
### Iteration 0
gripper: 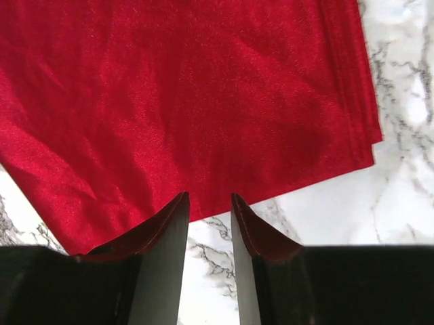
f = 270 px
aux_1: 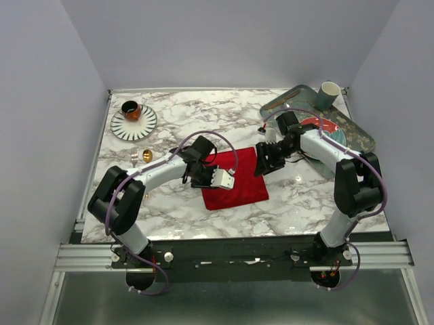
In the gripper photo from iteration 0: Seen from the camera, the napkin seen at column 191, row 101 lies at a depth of 151 mm.
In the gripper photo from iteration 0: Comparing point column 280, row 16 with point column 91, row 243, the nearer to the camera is point column 280, row 16.

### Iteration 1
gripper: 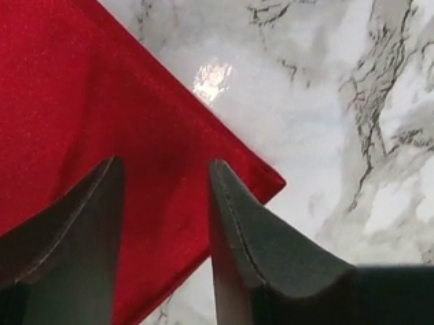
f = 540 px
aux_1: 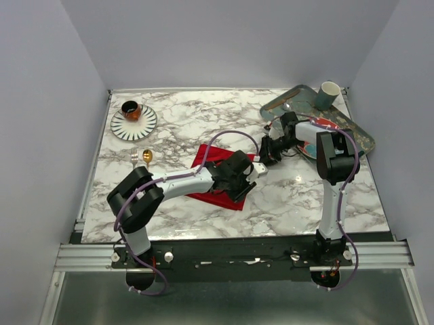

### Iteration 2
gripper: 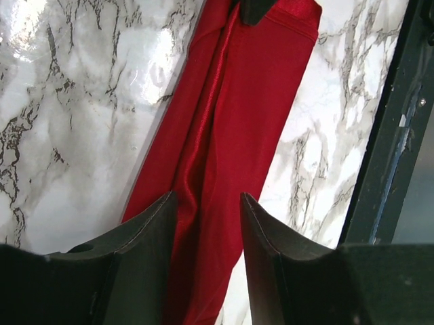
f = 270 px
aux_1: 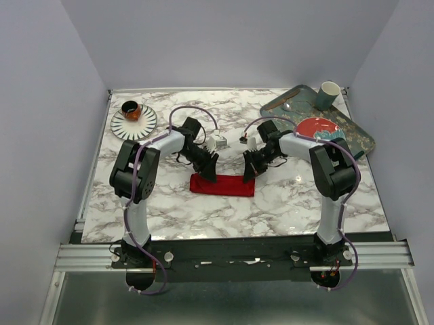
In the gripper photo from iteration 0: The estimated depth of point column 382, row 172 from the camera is 153 mm.
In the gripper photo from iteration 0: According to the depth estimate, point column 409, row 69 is 130 mm from the camera.
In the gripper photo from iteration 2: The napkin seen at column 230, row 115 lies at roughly 173 mm from the camera.
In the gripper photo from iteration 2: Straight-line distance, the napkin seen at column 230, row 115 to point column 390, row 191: 289 mm.
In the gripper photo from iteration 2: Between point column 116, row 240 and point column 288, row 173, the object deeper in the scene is point column 288, row 173.
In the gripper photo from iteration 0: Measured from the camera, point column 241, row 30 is 131 mm away.
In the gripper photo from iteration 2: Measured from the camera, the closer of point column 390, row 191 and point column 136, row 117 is point column 136, row 117.
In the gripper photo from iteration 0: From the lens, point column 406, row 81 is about 132 mm away.
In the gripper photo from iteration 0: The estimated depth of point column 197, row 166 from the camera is 167 mm.
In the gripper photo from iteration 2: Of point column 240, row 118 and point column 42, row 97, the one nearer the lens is point column 42, row 97.
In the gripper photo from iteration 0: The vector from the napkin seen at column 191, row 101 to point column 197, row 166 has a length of 41 mm.
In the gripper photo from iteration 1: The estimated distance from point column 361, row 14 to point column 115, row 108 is 85 mm.
